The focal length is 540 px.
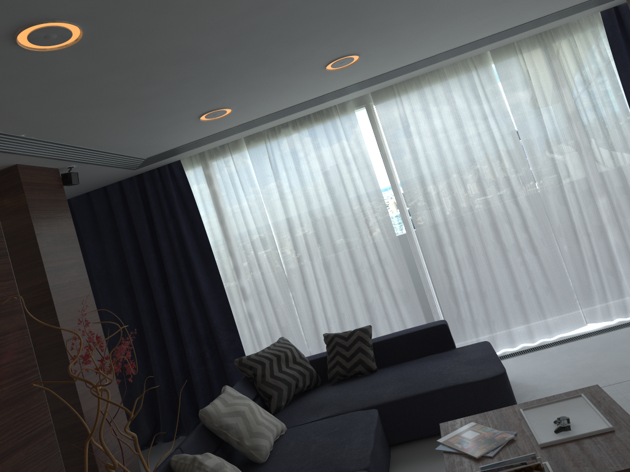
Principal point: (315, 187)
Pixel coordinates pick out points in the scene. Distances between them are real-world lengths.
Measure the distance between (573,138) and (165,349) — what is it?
13.9ft

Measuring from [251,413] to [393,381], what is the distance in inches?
41.7

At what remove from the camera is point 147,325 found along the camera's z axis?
526 cm

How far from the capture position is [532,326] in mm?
4699

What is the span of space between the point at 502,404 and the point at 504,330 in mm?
1471

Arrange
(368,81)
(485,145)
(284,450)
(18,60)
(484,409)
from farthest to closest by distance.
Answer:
(485,145), (368,81), (484,409), (284,450), (18,60)

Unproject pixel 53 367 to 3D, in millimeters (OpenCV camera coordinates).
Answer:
(-1766, 1216, 3674)

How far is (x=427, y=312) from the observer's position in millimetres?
5023

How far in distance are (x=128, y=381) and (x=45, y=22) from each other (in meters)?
4.18

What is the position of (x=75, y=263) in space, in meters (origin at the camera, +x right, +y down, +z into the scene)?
(-1.79, 0.57, 4.05)

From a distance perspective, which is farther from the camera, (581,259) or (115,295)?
(115,295)

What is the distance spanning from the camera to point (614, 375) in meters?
3.55

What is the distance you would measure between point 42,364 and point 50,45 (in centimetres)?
240

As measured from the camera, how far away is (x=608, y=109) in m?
4.68

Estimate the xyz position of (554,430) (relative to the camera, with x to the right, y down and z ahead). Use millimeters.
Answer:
(1020, 1035, 2313)

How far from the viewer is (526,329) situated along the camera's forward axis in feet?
15.4

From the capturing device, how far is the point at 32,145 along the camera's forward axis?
3471mm

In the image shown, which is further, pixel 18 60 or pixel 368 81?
pixel 368 81

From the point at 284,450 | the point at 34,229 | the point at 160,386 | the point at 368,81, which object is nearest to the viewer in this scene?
the point at 284,450

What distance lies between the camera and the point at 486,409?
3385 mm

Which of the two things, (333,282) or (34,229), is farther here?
(333,282)

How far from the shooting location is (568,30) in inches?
186

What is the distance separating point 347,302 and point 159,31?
10.8 ft
